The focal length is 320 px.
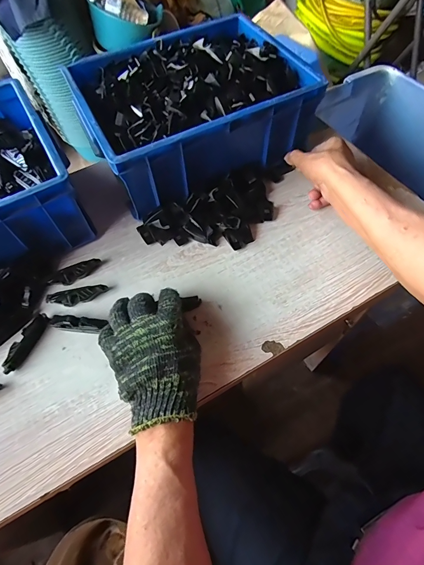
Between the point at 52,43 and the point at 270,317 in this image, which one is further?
the point at 52,43

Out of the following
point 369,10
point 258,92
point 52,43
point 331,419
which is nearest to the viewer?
point 258,92

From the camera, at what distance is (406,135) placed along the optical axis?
0.82 metres

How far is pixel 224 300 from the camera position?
0.44m

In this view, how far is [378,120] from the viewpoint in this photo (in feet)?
2.82

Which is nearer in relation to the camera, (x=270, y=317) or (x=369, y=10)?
(x=270, y=317)

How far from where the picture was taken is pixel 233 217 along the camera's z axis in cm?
48.1

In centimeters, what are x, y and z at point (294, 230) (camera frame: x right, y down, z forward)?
(12.7, -8.0, 49.3)

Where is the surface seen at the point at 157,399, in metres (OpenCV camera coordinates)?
(-0.057, 0.122, 0.334)

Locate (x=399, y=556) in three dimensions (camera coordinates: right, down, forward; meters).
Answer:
(0.168, 0.245, 0.286)

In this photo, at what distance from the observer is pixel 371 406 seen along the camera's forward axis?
1.824ft

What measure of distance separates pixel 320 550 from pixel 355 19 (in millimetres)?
2011

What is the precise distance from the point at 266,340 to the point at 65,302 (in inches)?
10.95

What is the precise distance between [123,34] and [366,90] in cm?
94.4

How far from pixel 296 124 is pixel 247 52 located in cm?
13.6

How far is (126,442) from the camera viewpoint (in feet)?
1.18

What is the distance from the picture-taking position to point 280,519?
18.11 inches

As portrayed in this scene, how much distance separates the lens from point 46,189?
1.269 feet

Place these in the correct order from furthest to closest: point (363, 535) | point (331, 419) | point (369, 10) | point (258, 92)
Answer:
1. point (369, 10)
2. point (331, 419)
3. point (258, 92)
4. point (363, 535)

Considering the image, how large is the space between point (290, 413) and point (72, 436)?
0.89m

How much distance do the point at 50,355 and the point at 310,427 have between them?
920 mm

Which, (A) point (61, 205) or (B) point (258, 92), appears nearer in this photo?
(A) point (61, 205)

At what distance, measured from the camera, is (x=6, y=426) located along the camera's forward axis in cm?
37.5
